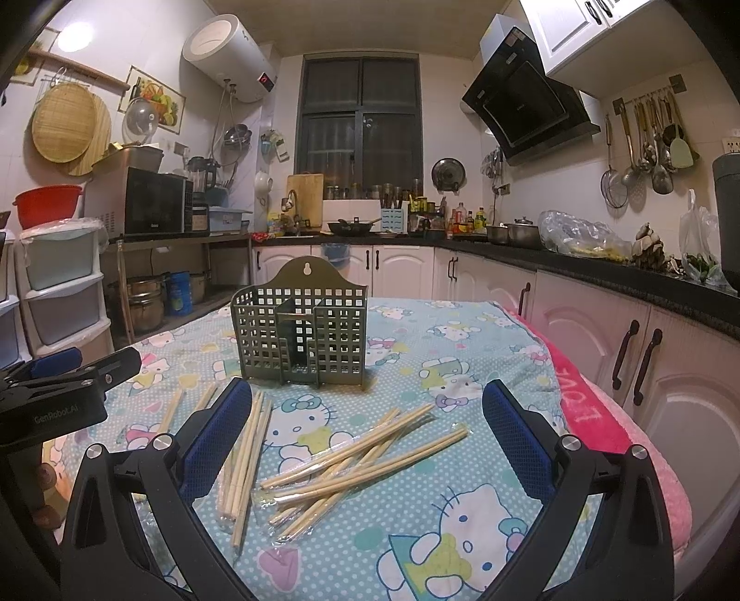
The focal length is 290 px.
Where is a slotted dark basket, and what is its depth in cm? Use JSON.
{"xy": [301, 324], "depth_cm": 35.3}
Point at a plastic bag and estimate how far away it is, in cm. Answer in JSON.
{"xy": [566, 234], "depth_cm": 54.4}
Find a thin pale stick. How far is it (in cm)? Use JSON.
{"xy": [381, 432], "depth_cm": 25.6}
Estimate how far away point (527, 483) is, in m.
0.064
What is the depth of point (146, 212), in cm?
81.5
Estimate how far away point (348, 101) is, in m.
2.212
